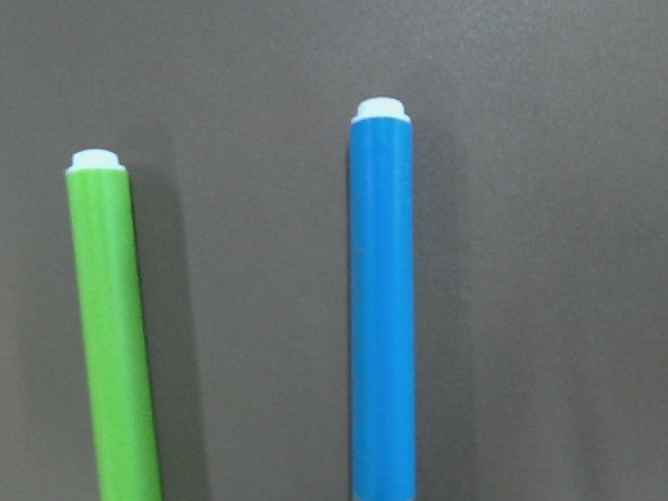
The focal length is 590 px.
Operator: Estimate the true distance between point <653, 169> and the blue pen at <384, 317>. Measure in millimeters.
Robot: 78
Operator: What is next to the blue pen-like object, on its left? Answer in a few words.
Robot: A green pen-like object
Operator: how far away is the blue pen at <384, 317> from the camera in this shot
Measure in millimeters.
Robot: 138
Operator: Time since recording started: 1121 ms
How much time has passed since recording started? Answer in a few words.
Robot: 1121 ms
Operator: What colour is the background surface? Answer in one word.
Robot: Grey
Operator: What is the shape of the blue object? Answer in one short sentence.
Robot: It is a long, straight cylinder with a small stub at its top end.
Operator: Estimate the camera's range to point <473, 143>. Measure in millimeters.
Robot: 153
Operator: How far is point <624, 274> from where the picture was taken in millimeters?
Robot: 149
